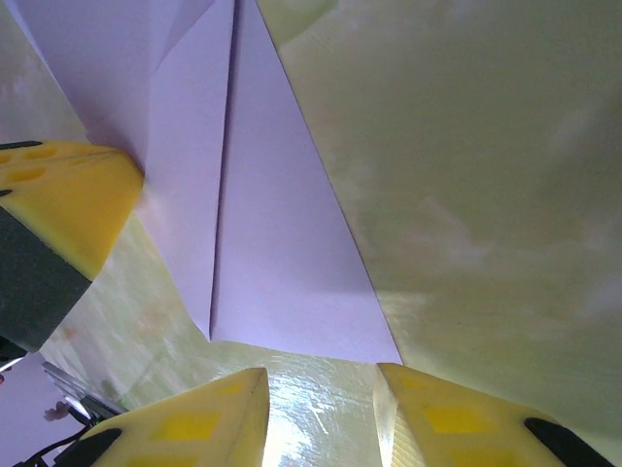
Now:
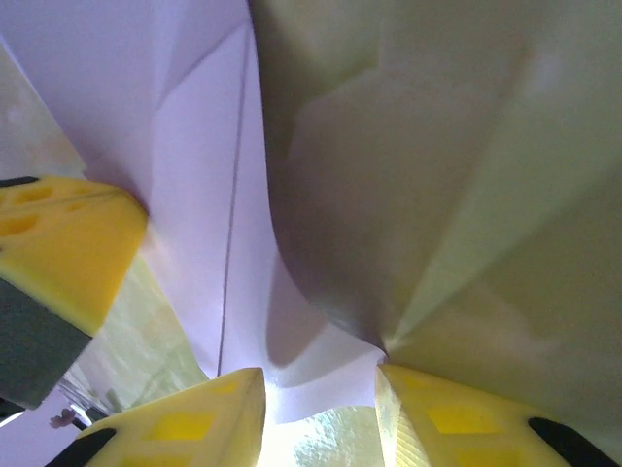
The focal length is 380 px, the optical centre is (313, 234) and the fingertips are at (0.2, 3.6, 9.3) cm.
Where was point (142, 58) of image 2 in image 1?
[141, 23]
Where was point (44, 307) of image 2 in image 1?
[49, 248]
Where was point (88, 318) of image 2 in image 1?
[88, 263]
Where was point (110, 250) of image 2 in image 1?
[111, 202]
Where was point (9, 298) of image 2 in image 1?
[17, 236]
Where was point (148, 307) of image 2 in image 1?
[144, 272]
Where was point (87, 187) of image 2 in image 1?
[87, 148]
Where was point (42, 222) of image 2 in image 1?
[47, 172]
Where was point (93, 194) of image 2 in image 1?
[93, 153]
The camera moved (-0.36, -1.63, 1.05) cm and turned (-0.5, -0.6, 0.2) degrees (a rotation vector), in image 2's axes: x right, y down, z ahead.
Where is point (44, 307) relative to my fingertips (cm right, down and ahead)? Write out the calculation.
In image 1: (49, 248)
Lens distortion: small
Without the rotation = (49, 248) rotated by (0.5, 0.6, -0.2) degrees = (55, 245)
Parallax in y = 245 - 307 = -62 px
Pixels from centre = 245 - 234 = 11 px
Depth = (focal length * move down - pixels from centre * move ahead) / parallax = (380 * (-1.63) - 11 * 1.05) / (-62) = (-619.4 - 11.55) / (-62) = -630.95 / (-62) = 10.2 cm
Right of the camera = (x - centre x) * depth / focal length = (44 - 313) * 10.2 / 380 = -7.2 cm
Down from the camera = (y - centre y) * depth / focal length = (307 - 234) * 10.2 / 380 = 2.0 cm
From the fingertips = (right, down, depth) - fingertips = (-7.2, 2.0, 10.2) - (0.2, 3.6, 9.3) = (-7.4, -1.6, 0.9) cm
Would closing now pinch that exact spot? no
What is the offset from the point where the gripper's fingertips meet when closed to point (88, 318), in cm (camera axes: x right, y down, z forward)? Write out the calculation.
In image 1: (88, 263)
Lens distortion: small
Without the rotation = (88, 263) rotated by (0.5, 0.6, -0.2) degrees = (94, 260)
Parallax in y = 260 - 318 = -58 px
Pixels from centre = 260 - 234 = 26 px
Depth = (focal length * move down - pixels from centre * move ahead) / parallax = (380 * (-1.63) - 26 * 1.05) / (-58) = (-619.4 - 27.3) / (-58) = -646.7 / (-58) = 11.2 cm
Right of the camera = (x - centre x) * depth / focal length = (88 - 313) * 11.2 / 380 = -6.6 cm
Down from the camera = (y - centre y) * depth / focal length = (318 - 234) * 11.2 / 380 = 2.5 cm
From the fingertips = (right, down, depth) - fingertips = (-6.6, 2.5, 11.2) - (0.2, 3.6, 9.3) = (-6.8, -1.1, 1.9) cm
Would closing now pinch that exact spot? no
